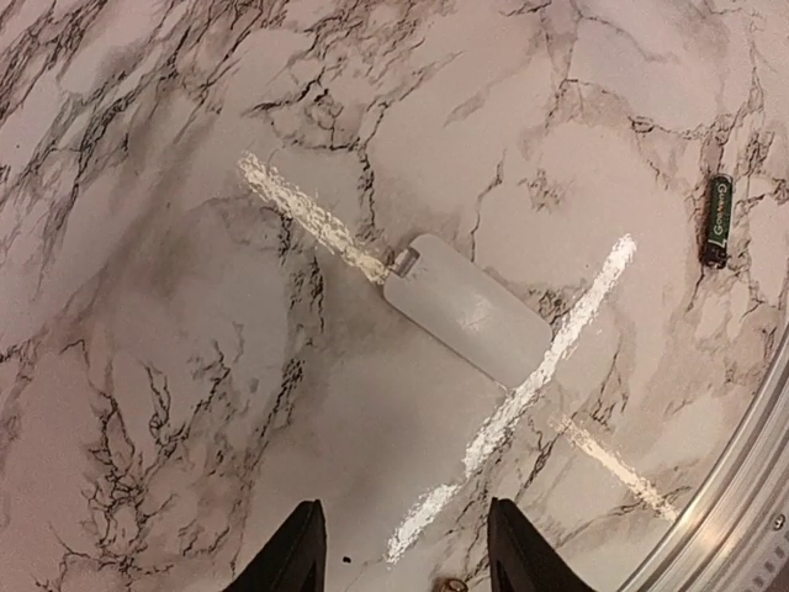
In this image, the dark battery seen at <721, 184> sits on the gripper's right.
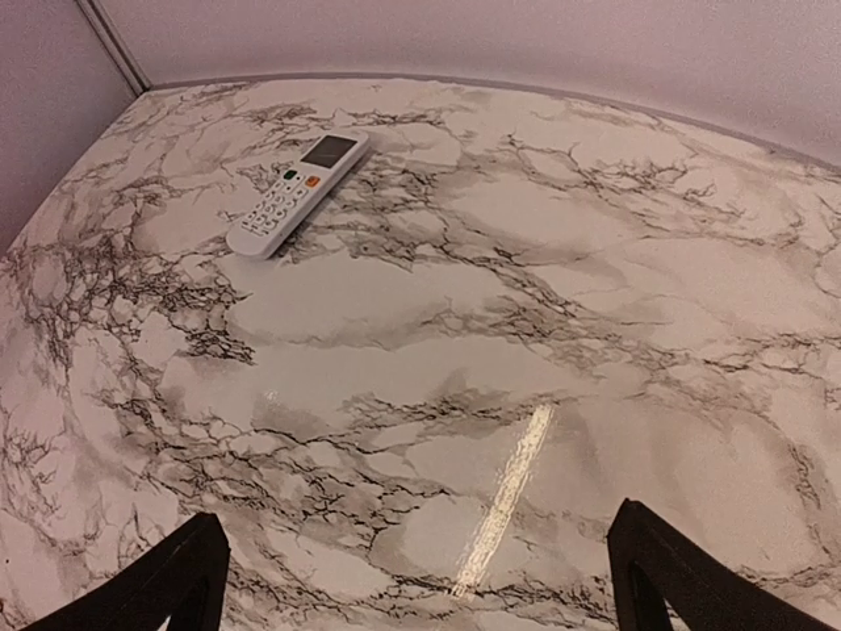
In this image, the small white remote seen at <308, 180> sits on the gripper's left.
